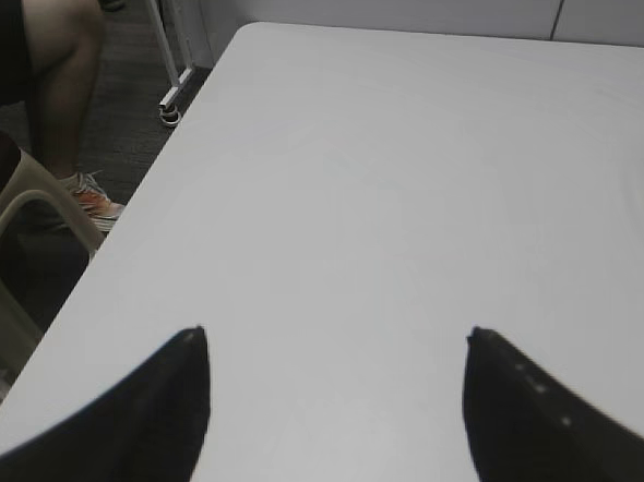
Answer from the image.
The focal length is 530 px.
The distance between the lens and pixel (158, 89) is 1632 mm.
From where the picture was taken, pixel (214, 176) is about 505 mm away.
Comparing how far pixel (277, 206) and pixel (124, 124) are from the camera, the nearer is pixel (277, 206).
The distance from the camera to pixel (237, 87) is 598 mm.
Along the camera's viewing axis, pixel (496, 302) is 407 mm out.
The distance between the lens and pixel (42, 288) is 1162 mm.
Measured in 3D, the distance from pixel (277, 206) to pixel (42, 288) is 894 mm.
